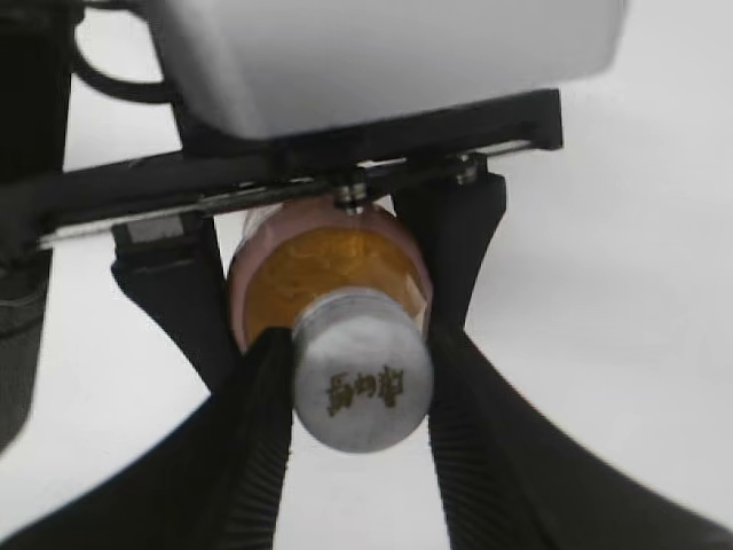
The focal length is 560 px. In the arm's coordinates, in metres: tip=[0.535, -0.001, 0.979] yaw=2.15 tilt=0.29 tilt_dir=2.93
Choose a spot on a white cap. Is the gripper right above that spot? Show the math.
White cap: pixel (361, 384)
Where the gripper would land: (363, 372)
Gap right in the image: about -0.004 m
Gap up in the image: about 0.004 m
Image right, in the arm's axes = (cos(yaw), sin(yaw)) = (cos(2.15), sin(2.15)) = (-0.547, 0.837)
Image up, in the arm's axes = (-sin(yaw), cos(yaw)) = (-0.837, -0.547)
Move = gap right * image right + gap up * image up = -0.004 * (-0.547, 0.837) + 0.004 * (-0.837, -0.547) = (-0.001, -0.006) m
Target = tip + move = (0.535, -0.001) + (-0.001, -0.006) = (0.534, -0.007) m
Distance to move = sqrt((-0.001)^2 + (-0.006)^2) = 0.006 m
Lined up (within 0.02 m)? 0.006 < 0.02, so yes
